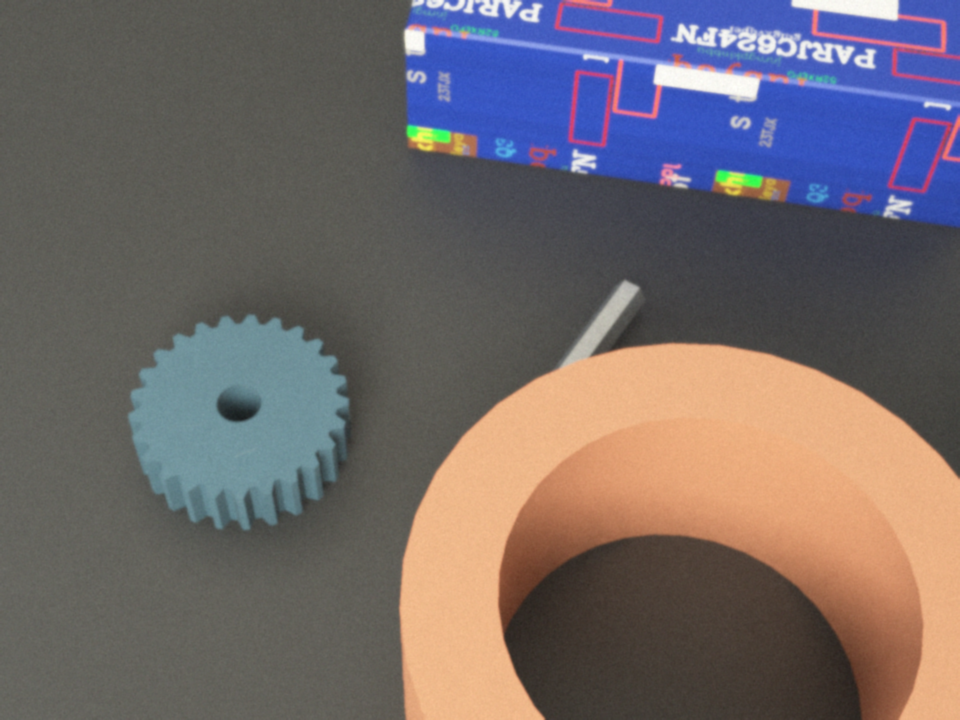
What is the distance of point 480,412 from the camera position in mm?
353

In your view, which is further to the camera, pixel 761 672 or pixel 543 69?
pixel 543 69

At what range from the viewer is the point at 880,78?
0.356m

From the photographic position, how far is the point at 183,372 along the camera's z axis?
34.0 centimetres

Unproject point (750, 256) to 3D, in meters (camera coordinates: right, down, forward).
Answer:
(0.067, -0.026, 0.380)

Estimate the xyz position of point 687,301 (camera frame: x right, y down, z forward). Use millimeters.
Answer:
(50, -14, 372)

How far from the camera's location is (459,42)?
1.191 ft

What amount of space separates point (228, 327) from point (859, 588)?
149 mm

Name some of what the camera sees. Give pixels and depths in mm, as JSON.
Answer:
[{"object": "gear", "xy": [253, 450], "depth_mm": 330}]

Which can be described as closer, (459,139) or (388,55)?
(459,139)

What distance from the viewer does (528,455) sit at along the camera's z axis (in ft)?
0.954

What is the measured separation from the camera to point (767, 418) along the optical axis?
0.972 feet

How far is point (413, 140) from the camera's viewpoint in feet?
1.293

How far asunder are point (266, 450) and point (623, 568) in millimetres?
81

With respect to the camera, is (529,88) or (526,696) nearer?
(526,696)

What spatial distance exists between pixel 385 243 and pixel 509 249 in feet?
0.101

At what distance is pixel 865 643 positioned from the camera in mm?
309

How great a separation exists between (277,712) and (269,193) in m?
0.138
